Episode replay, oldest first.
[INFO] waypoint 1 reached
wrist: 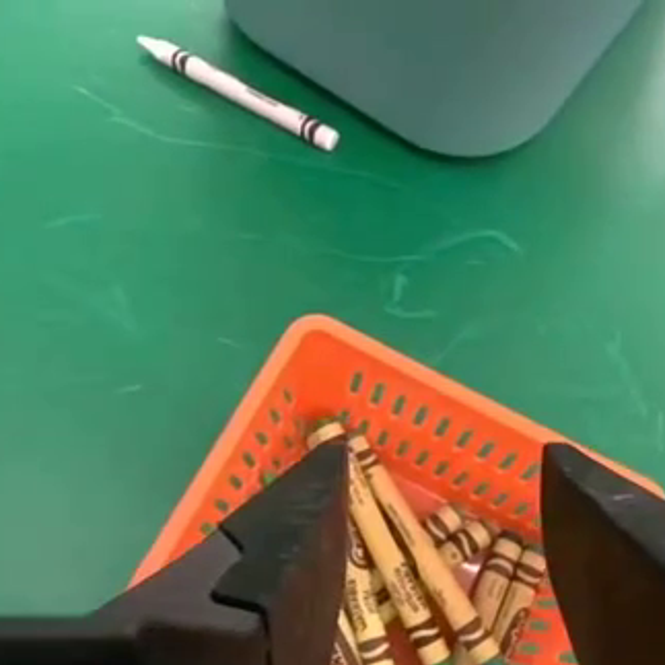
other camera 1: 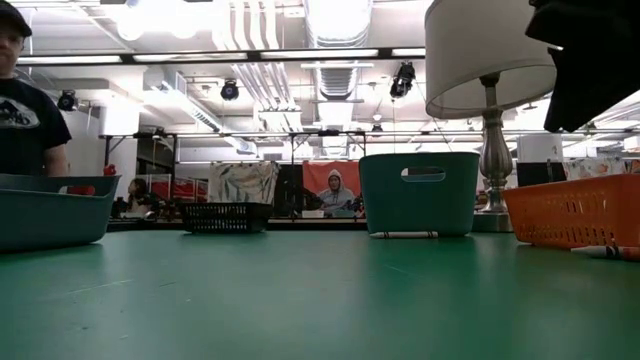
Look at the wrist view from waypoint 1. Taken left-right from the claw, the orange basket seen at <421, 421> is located 0.3 centimetres to the left.
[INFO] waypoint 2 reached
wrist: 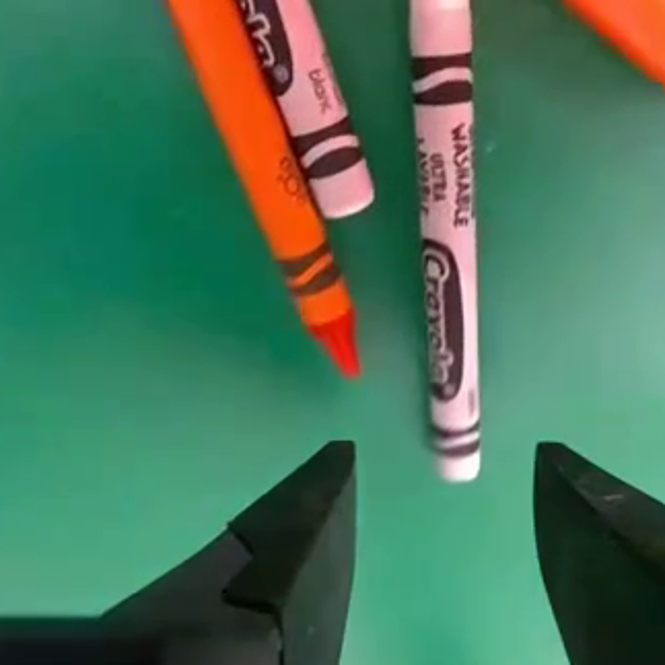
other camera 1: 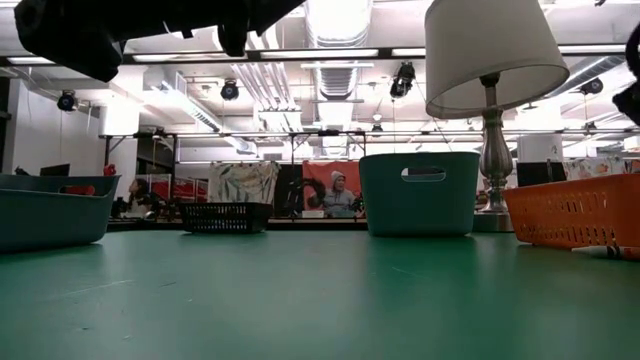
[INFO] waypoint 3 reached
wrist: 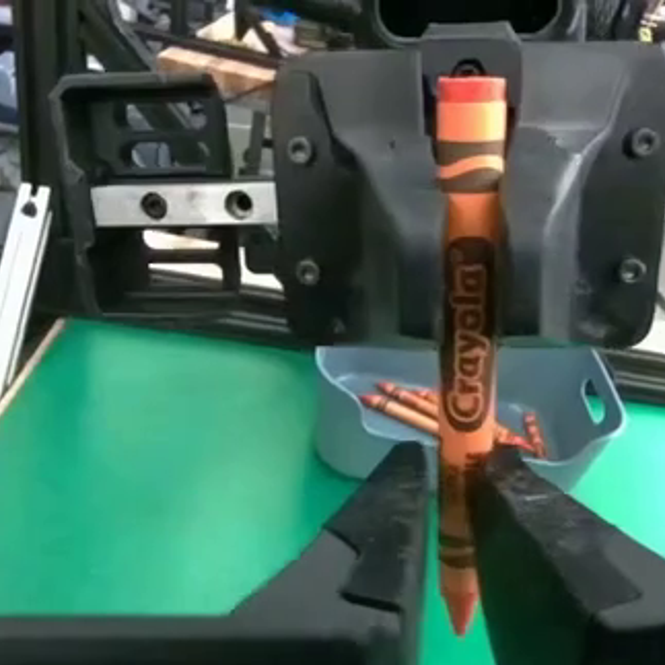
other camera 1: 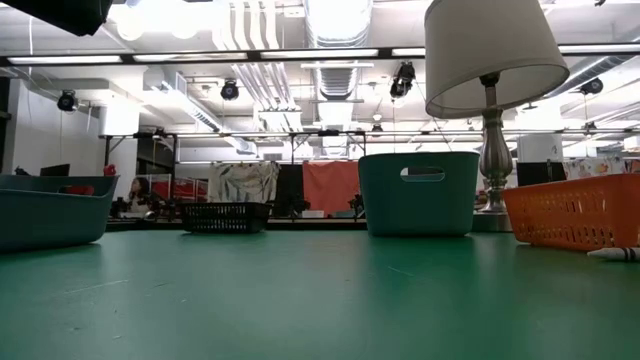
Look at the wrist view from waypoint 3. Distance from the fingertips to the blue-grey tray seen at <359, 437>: 30.5 centimetres.
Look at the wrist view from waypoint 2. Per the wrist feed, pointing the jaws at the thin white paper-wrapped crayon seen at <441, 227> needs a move up.
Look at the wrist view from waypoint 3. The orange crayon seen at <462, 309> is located 3.0 centimetres from the end effector's fingertips.
